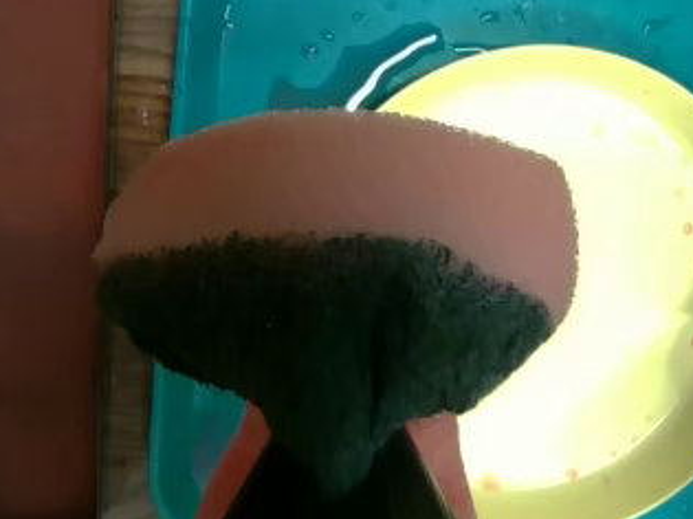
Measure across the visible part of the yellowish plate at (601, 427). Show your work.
Real size ≈ 18.8 cm
Edge pixels: (550, 47), (658, 503)
Size in pixels = √((658 - 550)² + (503 - 47)²) = 469 px
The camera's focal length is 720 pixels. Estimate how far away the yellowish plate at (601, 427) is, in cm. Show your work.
Distance from the camera = focal length · real size / size in pixels = 720 · 18.8 / 469 = 28.9 cm
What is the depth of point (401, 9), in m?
0.27
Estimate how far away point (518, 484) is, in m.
0.29
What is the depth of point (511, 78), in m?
0.27
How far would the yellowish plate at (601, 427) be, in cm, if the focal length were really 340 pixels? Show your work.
Distance from the camera = focal length · real size / size in pixels = 340 · 18.8 / 469 = 13.6 cm
